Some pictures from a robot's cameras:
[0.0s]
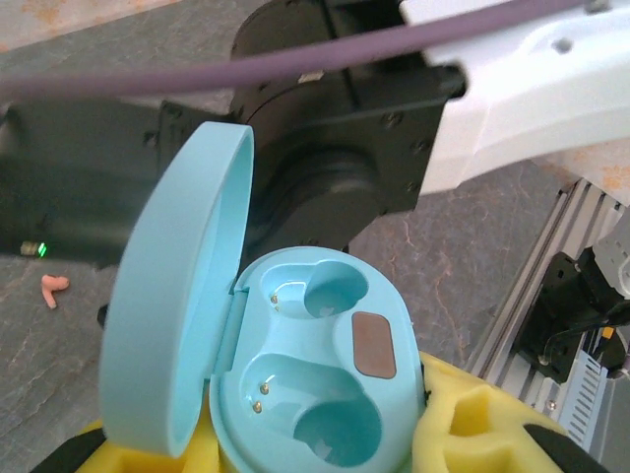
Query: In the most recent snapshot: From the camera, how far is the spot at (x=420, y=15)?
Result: 0.129 m
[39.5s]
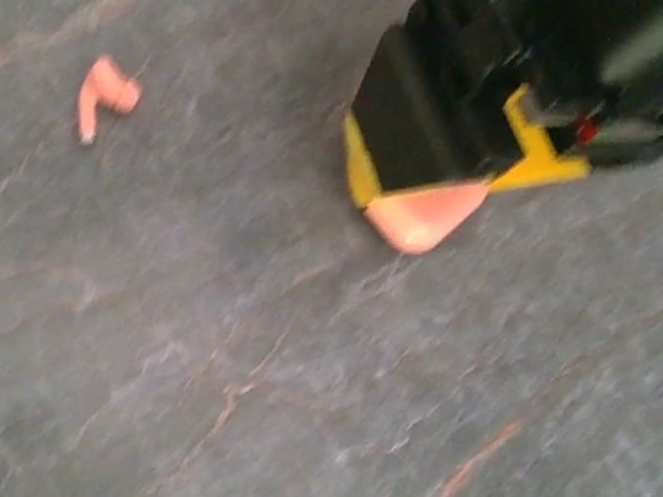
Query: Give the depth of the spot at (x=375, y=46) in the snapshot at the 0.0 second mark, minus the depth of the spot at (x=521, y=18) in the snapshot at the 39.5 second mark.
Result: -0.112 m
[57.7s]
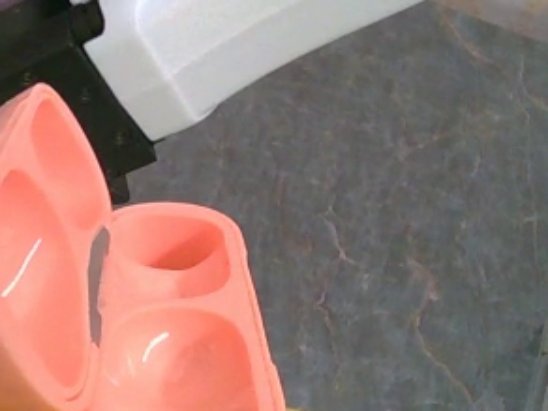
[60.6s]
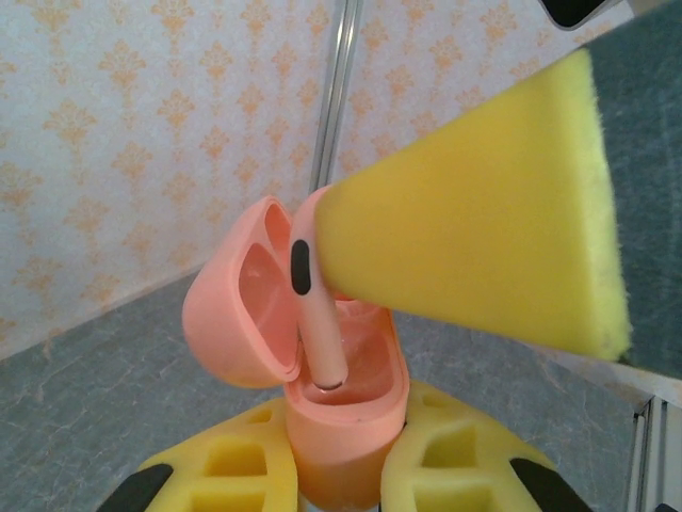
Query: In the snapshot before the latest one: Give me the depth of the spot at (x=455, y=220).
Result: 0.580 m
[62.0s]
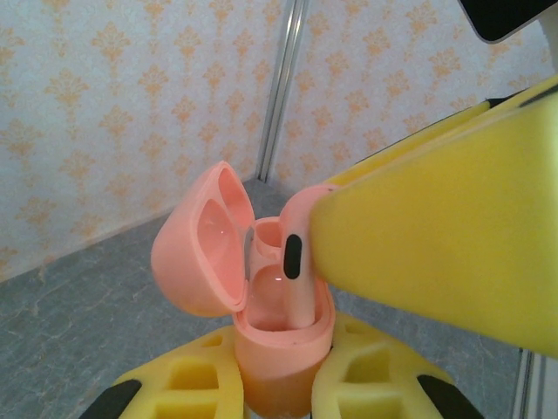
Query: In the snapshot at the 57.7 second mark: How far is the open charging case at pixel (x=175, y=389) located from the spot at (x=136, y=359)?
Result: 0.005 m
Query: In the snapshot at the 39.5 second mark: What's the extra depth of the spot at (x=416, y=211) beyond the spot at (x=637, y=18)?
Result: 0.075 m
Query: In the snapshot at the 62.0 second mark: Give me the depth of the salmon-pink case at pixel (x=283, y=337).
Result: 0.063 m
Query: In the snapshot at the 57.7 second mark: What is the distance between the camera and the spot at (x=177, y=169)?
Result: 0.556 m
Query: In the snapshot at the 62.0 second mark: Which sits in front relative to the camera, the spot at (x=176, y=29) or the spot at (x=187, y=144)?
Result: the spot at (x=176, y=29)
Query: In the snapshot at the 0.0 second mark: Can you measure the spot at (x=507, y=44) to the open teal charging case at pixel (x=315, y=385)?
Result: 0.117 m
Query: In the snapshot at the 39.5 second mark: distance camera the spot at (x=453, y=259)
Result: 0.331 m
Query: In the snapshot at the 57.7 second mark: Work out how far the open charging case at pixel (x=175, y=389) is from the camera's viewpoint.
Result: 0.076 m
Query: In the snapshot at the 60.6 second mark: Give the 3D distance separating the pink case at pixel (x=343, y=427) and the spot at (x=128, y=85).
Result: 0.588 m
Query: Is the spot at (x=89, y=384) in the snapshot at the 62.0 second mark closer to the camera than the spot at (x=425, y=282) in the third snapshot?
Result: yep
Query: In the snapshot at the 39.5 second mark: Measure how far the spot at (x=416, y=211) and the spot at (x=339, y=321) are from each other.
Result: 0.055 m
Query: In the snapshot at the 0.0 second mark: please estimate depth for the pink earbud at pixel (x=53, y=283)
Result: 0.364 m
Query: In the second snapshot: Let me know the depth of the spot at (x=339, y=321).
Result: 0.299 m
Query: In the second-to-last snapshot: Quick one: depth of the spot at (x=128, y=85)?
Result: 0.527 m
